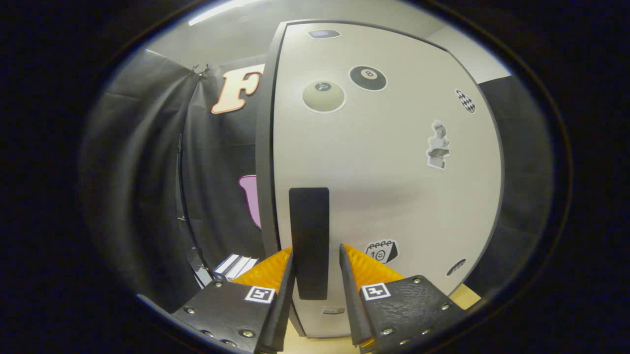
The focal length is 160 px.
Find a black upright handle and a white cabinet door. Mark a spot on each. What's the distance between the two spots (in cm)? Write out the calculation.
Black upright handle: at (308, 216), depth ≈ 13.4 cm
White cabinet door: at (393, 196), depth ≈ 15.3 cm
Gap in the image plane ≈ 8.7 cm
Depth gap = 15.3 − 13.4 = 1.9 cm
Distance = √(gap in the image plane² + depth gap²) = √(8.7² + 1.9²) = 8.9 cm
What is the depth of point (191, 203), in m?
0.645
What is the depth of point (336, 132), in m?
0.146
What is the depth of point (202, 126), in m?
0.622
